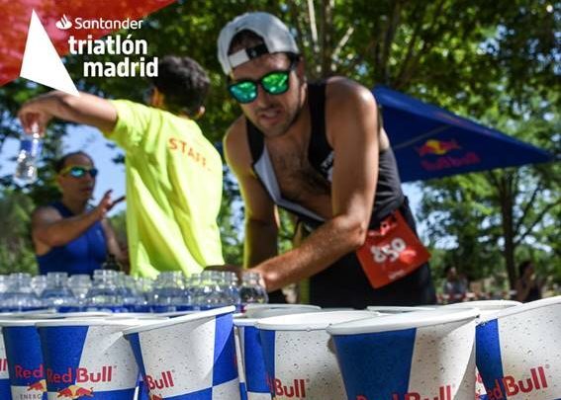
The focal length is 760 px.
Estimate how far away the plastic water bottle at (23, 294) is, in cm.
238.1
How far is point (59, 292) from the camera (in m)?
2.386
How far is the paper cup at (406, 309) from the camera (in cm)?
133.3
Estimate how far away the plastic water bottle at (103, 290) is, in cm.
225.6
